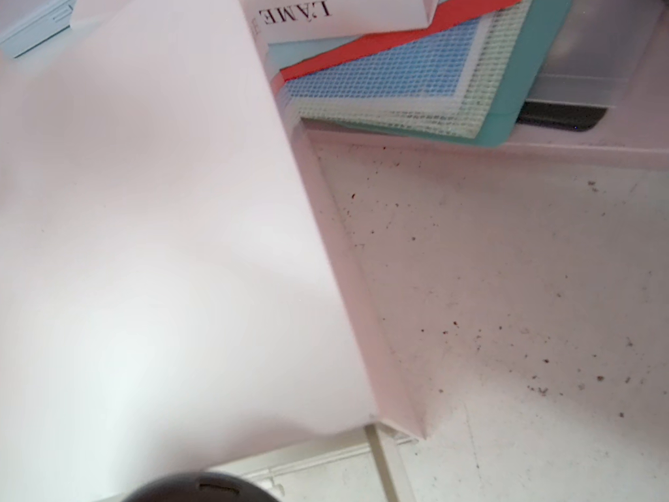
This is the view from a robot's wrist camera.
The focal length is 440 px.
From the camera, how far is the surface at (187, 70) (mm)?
150 mm.
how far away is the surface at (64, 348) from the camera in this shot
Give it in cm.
Around 12.2 cm.
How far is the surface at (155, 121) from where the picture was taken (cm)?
The surface at (155, 121) sits about 14.6 cm away.
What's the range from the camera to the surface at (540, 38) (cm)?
24.3 cm, roughly.
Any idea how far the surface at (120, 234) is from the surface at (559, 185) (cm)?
My estimate is 21.3 cm.
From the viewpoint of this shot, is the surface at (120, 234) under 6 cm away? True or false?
false
